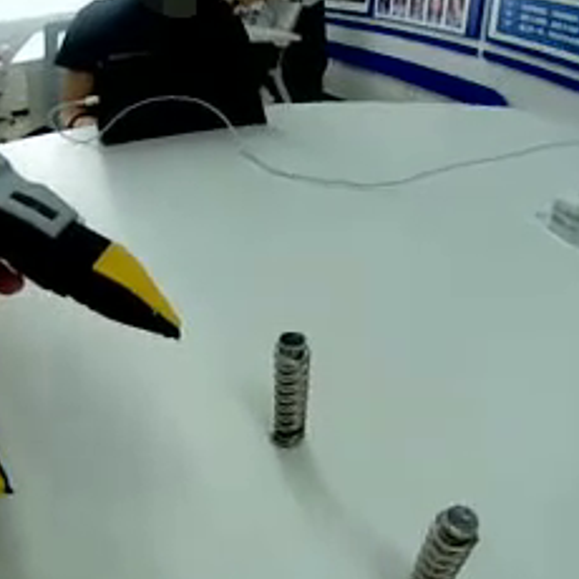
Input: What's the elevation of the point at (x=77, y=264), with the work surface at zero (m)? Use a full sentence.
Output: Measured up from the work surface, the point at (x=77, y=264) is at 0.081m.
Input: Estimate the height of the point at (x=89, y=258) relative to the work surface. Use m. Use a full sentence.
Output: Relative to the work surface, the height of the point at (x=89, y=258) is 0.083m.
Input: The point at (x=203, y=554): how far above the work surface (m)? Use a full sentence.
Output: Measured up from the work surface, the point at (x=203, y=554) is at 0.000m.
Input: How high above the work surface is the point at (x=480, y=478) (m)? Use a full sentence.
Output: Relative to the work surface, the height of the point at (x=480, y=478) is 0.000m.
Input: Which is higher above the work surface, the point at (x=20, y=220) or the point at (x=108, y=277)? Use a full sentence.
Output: The one that's higher is the point at (x=20, y=220).
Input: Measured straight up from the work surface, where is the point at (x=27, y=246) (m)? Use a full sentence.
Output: Relative to the work surface, the height of the point at (x=27, y=246) is 0.089m.
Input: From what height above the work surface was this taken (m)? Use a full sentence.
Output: The camera is 0.189m above the work surface.
